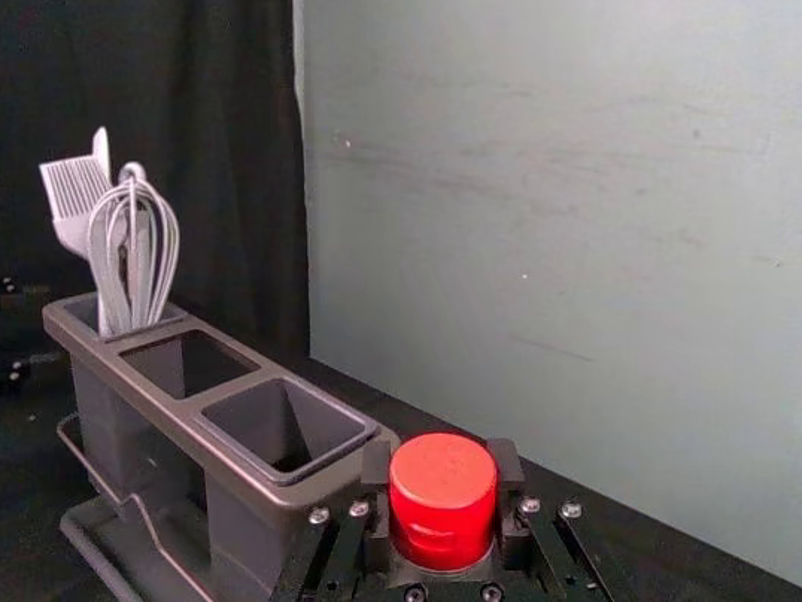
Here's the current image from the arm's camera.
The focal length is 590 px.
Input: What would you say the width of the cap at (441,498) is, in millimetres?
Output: roughly 24mm
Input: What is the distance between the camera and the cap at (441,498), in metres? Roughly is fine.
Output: The camera is 0.13m from the cap at (441,498).
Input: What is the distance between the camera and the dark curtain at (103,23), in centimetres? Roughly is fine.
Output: Depth: 79cm.
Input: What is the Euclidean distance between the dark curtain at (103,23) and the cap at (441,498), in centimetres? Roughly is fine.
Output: It's about 86cm.
